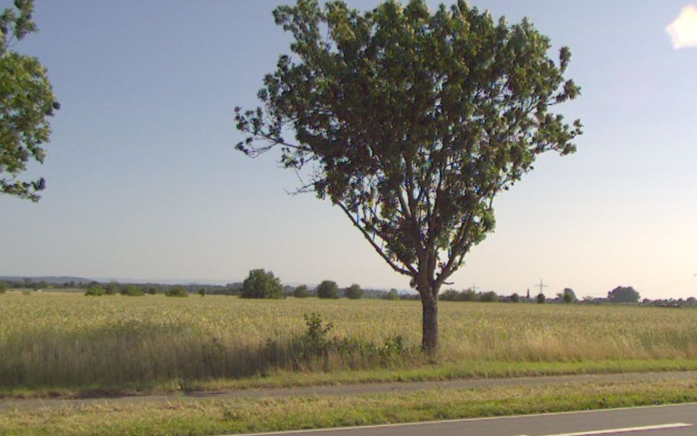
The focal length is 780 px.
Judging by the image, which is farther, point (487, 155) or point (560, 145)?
point (560, 145)

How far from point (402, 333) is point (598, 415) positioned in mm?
15119

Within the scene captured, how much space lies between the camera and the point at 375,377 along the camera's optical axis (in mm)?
18806

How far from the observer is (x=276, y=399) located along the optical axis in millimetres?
12486

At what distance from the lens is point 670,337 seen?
100 ft

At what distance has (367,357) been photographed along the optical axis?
69.5ft

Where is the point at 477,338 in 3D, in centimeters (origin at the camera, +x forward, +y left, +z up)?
(2668, -443, -399)

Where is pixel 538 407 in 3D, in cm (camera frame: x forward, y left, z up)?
(1225, -303, -289)

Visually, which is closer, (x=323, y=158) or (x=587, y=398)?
(x=587, y=398)

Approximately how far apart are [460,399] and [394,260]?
10.3 meters

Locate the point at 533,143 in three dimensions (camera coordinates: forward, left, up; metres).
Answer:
(22.48, -5.21, 1.99)

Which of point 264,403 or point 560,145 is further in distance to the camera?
point 560,145

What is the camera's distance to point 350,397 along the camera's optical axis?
13.1m

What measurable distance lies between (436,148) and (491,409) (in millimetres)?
9218

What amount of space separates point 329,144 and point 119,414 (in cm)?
1184

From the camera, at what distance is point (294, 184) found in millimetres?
22284

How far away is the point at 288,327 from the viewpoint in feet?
71.8

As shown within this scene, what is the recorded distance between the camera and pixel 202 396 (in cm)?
1341

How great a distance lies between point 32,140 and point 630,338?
2162 cm

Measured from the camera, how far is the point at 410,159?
20.7 meters

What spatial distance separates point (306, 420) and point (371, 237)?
12313mm

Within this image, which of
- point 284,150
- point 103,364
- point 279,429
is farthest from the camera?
point 284,150

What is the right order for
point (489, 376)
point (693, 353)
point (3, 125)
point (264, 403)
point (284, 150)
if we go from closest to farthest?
point (264, 403)
point (3, 125)
point (489, 376)
point (284, 150)
point (693, 353)
